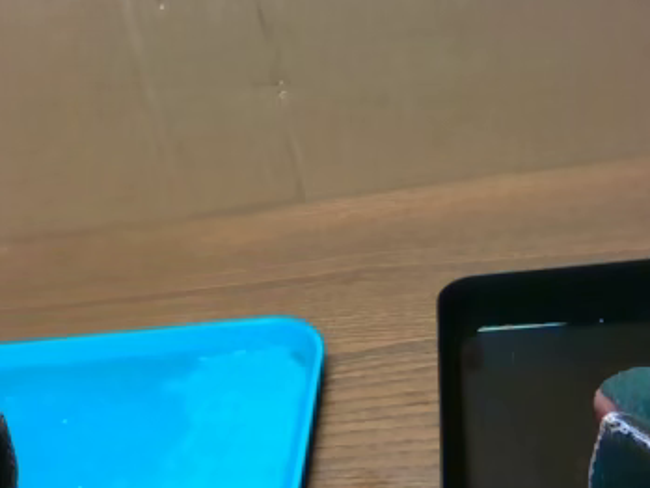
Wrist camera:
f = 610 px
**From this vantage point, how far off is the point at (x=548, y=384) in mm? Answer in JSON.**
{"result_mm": 343}

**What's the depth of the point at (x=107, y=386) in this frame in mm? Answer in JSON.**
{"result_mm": 431}

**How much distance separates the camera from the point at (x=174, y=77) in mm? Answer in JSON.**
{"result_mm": 615}

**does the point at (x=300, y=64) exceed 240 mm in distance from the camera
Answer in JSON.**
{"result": true}

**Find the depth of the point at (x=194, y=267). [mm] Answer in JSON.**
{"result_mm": 574}

